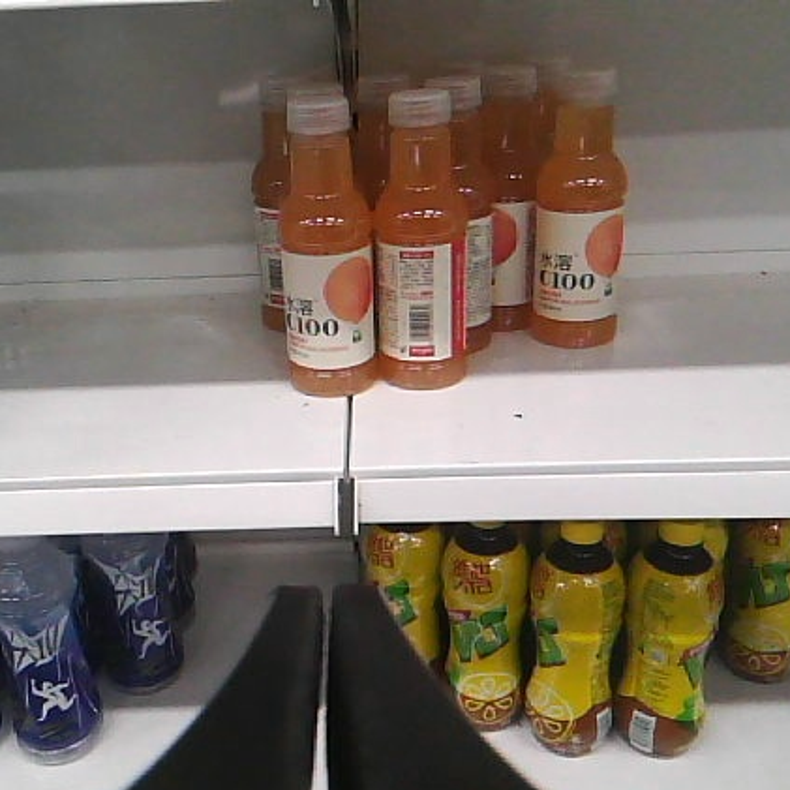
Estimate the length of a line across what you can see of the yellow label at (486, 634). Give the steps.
Actual size ≈ 5.2 cm
Edges: (451, 633), (518, 635)
Size in the image = √((518 - 451)² + (635 - 633)²) = 67 px
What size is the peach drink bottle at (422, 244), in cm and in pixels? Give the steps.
Actual size ≈ 19.7 cm
Edges: (422, 89), (422, 387)
Size in the image = 387 - 89 = 298 px
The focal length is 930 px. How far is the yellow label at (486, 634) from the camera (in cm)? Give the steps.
Depth = focal length × actual size / size in the image = 930 × 5.2 / 67 = 72.2 cm
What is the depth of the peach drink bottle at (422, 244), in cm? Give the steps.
Depth = focal length × actual size / size in the image = 930 × 19.7 / 298 = 61.5 cm
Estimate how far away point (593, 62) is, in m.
0.77
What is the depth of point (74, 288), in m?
0.87
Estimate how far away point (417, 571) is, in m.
0.73
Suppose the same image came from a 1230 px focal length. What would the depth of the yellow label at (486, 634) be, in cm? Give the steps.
Depth = focal length × actual size / size in the image = 1230 × 5.2 / 67 = 95.5 cm
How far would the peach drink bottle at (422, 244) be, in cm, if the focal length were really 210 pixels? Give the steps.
Depth = focal length × actual size / size in the image = 210 × 19.7 / 298 = 13.9 cm
